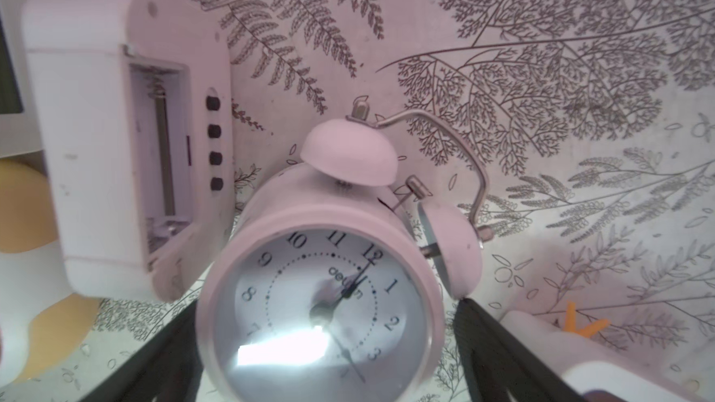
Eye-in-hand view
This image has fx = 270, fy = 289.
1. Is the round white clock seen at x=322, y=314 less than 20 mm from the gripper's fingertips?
Yes.
